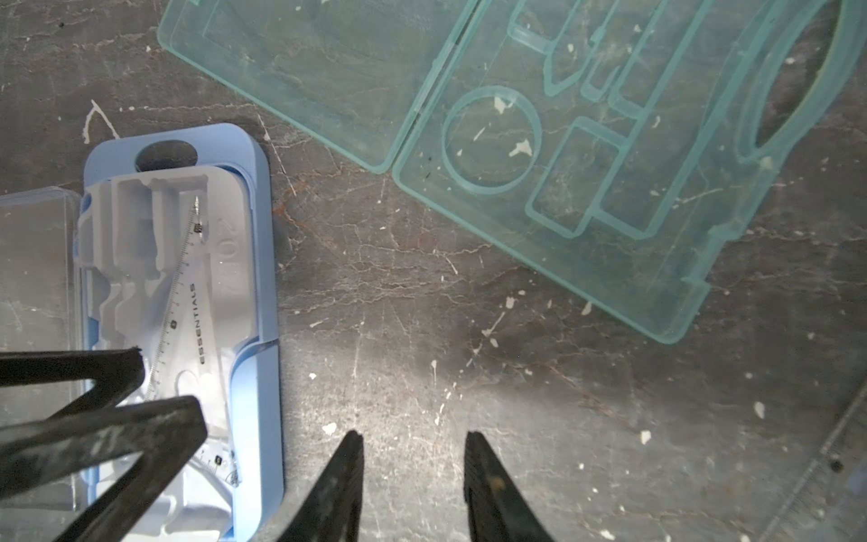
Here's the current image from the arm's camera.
Question: So is the ruler at pixel x=185, y=364 left of the fingers, or right of them?
Answer: left

Question: Teleop check — nudging the hand 0.02 m forward, would it still be short of the ruler at pixel x=185, y=364?
Answer: yes

